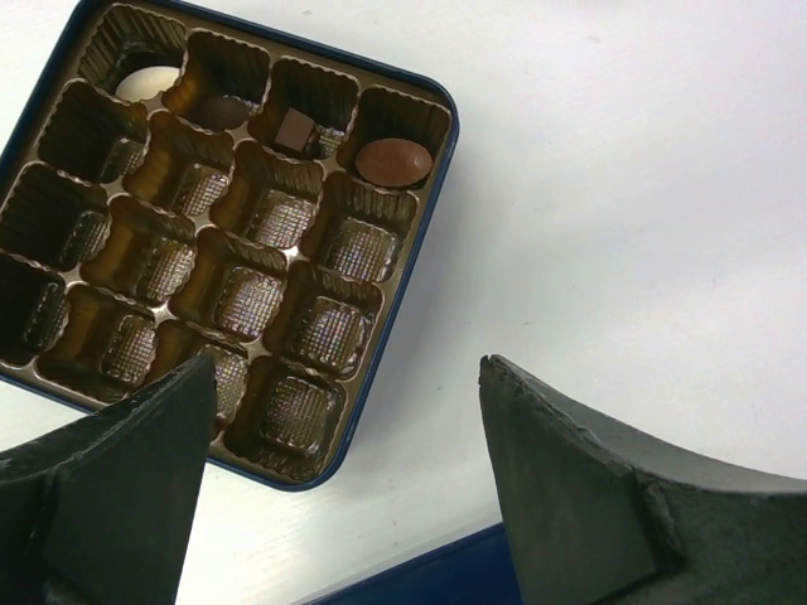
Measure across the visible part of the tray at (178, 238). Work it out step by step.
Actual size: about 18.4 cm
Opposite edges: (7, 147), (399, 301)
Apparent size = sqrt((399 - 7)^2 + (301 - 147)^2) = 421 px
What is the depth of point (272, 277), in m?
0.274
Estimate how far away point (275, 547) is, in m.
0.258
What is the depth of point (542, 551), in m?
0.101
